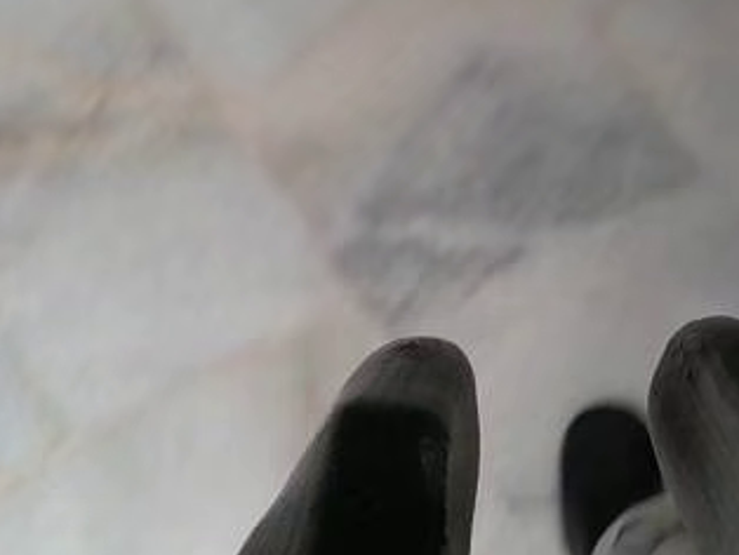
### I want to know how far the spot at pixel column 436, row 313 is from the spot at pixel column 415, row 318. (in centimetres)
1.6 cm

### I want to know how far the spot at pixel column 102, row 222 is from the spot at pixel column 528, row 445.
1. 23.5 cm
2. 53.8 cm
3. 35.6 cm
3

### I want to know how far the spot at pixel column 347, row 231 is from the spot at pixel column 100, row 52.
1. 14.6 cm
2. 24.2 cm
2

